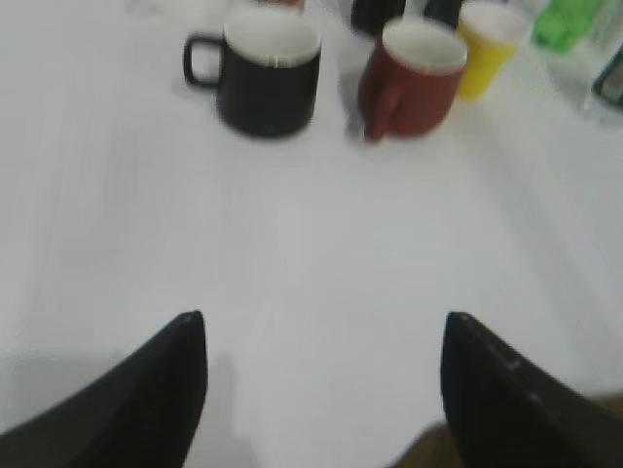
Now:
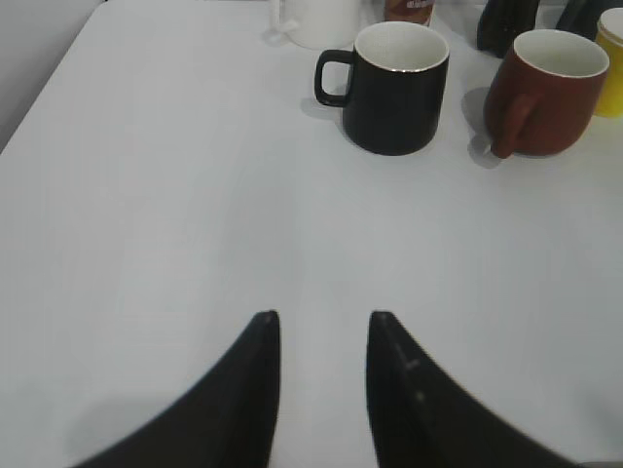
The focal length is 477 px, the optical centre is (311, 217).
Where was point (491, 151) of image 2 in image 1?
[365, 135]
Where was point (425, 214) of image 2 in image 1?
[304, 203]
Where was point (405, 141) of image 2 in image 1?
[282, 127]
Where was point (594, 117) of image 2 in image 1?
[455, 101]
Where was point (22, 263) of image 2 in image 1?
out of view
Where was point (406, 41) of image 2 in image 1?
[279, 21]
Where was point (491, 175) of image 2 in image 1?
[365, 159]
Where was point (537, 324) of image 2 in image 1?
[407, 305]
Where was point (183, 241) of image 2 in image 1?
[36, 246]
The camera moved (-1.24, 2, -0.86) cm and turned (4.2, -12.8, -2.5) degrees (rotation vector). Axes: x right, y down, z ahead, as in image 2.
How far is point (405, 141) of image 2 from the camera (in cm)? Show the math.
In image 1: (282, 127)
Lens distortion: small
Corrected for the turn = (282, 127) rotated by (-4.2, 12.8, 2.5) degrees = (392, 163)
Disparity in y = 163 − 141 = 22 px
Pixels from centre = 163 − 217 = -54 px
Depth = (focal length × move down − pixels from centre × move ahead) ÷ disparity = (477 × 2 − (-54) × (-0.86)) ÷ 22 = (954 − 46.44) ÷ 22 = 907.56 ÷ 22 = 41.3 cm
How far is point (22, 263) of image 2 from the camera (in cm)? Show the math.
In image 1: out of view, so can't triangulate
Estimated depth ≈ 34.7 cm
